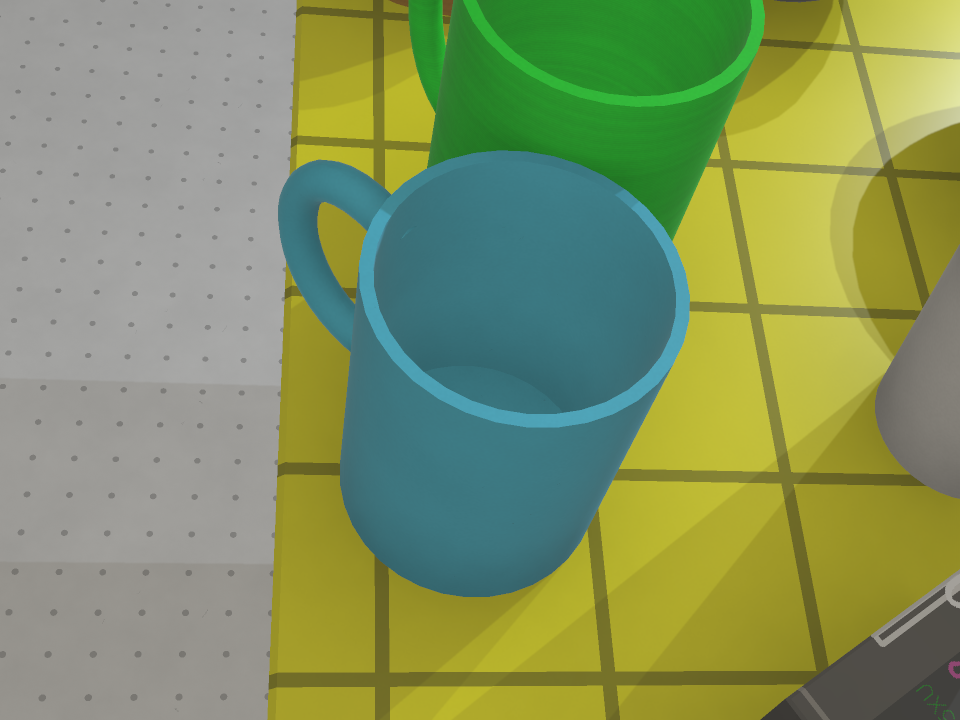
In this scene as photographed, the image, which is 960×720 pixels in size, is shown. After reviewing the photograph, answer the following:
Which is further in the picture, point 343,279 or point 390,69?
point 390,69

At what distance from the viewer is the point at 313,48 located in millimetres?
415

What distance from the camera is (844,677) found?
0.936 feet

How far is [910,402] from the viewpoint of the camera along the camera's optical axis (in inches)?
13.59

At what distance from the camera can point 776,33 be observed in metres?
0.449

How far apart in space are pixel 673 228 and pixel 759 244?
8.1cm

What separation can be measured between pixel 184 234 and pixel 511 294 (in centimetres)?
102.3

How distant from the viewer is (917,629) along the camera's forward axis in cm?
29.4

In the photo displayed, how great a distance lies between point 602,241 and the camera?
291mm

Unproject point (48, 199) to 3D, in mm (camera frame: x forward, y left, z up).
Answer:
(1290, 444, 165)

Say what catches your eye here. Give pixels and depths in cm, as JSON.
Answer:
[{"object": "mug", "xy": [498, 329], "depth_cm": 33.7}]

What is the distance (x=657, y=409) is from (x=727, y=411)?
0.021 metres

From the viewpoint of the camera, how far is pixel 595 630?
323 millimetres

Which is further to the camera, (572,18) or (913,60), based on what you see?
(913,60)

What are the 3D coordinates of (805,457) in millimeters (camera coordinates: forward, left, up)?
(359, -93, -28)

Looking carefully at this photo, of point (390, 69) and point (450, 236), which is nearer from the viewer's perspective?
point (450, 236)

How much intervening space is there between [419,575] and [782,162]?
19.4 cm

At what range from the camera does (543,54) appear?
0.346 meters
